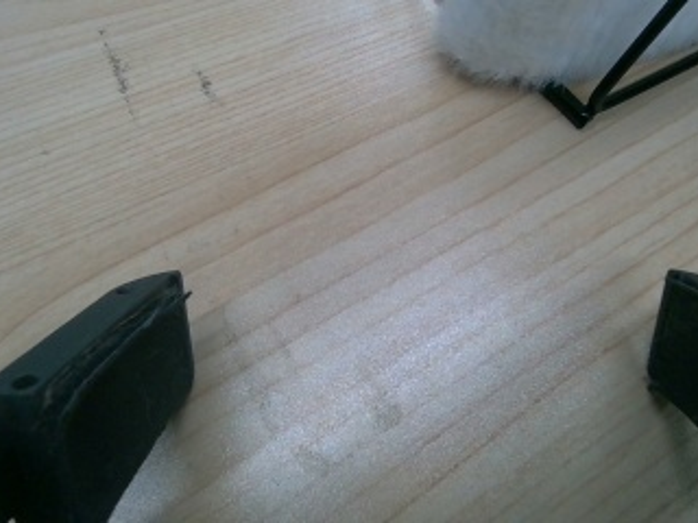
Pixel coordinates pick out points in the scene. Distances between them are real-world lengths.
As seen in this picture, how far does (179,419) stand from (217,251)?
3.8cm

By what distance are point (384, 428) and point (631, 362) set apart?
0.053 metres

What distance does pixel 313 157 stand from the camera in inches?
4.83

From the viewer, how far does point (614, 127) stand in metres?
0.122

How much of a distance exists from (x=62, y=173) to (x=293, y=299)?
0.072 meters

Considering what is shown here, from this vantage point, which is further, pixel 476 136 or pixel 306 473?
pixel 476 136

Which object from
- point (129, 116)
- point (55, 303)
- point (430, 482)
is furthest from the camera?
point (129, 116)

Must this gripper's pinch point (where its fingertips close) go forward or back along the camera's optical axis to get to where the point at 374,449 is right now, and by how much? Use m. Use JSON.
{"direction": "back", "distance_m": 0.022}

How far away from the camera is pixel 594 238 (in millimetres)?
108

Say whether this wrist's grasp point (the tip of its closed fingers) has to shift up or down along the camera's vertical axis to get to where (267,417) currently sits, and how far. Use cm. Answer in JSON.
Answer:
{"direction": "down", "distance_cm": 2.3}

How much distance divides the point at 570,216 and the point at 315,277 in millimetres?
62

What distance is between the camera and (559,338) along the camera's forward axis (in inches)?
3.86

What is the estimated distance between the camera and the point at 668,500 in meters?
0.083

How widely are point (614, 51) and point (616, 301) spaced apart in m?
0.065

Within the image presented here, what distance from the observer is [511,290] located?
103mm

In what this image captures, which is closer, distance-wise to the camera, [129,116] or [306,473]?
[306,473]

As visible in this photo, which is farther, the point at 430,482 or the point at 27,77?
the point at 27,77

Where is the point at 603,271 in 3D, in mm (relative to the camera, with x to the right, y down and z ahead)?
(57, 2, 104)

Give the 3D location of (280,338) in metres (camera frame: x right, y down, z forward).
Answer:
(-0.015, 0.016, 0.102)

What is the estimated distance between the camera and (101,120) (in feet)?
0.434

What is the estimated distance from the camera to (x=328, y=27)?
0.476ft

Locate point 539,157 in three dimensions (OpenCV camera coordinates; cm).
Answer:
(4.9, -2.7, 11.9)

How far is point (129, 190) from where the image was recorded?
0.121 meters

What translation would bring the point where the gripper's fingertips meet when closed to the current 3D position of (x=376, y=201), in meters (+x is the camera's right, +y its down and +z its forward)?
(-0.008, -0.022, 0.003)

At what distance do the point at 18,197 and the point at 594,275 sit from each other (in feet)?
0.463

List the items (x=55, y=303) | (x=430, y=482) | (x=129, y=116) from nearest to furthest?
1. (x=430, y=482)
2. (x=55, y=303)
3. (x=129, y=116)

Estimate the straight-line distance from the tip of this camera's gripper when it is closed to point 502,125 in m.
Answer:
0.053
